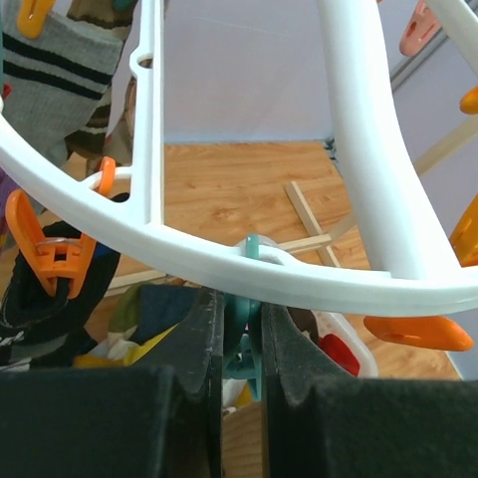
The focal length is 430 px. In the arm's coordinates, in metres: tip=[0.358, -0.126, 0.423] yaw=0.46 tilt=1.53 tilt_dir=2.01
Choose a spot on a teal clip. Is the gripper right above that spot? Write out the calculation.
Teal clip: pixel (251, 249)
Where the gripper would land: (62, 471)
Error right in the image ≈ -0.016 m (measured in the arm's xy plane; from this camera angle, the point appears right of the landing spot)
Error up in the image ≈ -0.007 m (measured in the arm's xy plane; from this camera angle, the point appears above the landing spot)
Image right, in the arm's axes = (cos(yaw), sin(yaw)) = (cos(0.46), sin(0.46)) = (0.896, 0.444)
Image up, in the arm's axes = (-sin(yaw), cos(yaw)) = (-0.444, 0.896)
Move = error right × image right + error up × image up = -0.016 × (0.896, 0.444) + (-0.007) × (-0.444, 0.896) = (-0.011, -0.013) m
Target = tip + move = (0.358, -0.126) + (-0.011, -0.013) = (0.347, -0.139) m
Distance to move = √((-0.011)² + (-0.013)²) = 0.017 m
Lined up (within 0.02 m)? 0.017 < 0.02, so yes
